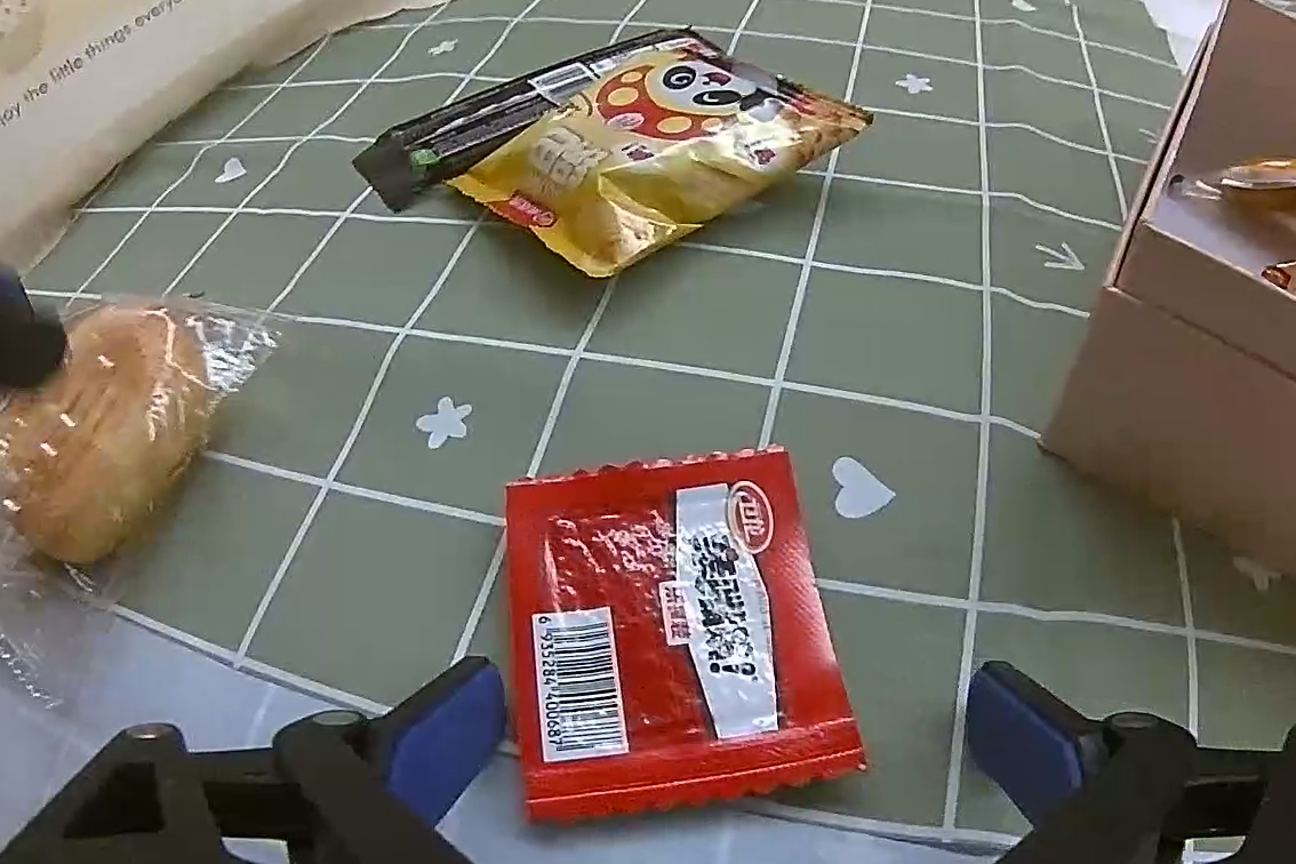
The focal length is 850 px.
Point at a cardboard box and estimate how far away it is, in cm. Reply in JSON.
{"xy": [1214, 399], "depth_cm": 15.7}
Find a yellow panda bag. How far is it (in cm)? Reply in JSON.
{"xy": [680, 130], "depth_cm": 23.2}
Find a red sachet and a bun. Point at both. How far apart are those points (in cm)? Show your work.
Red sachet: pixel (674, 662), depth: about 15.9 cm
Bun: pixel (90, 450), depth: about 16.0 cm
Offset in the image plane: about 14.8 cm
Depth offset = 16.0 - 15.9 = 0.1 cm
Distance = sqrt(offset in the image plane^2 + depth offset^2) = sqrt(14.8^2 + 0.1^2) = 14.8 cm
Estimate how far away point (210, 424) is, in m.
0.188
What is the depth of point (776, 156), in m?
0.233
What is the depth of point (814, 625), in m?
0.163
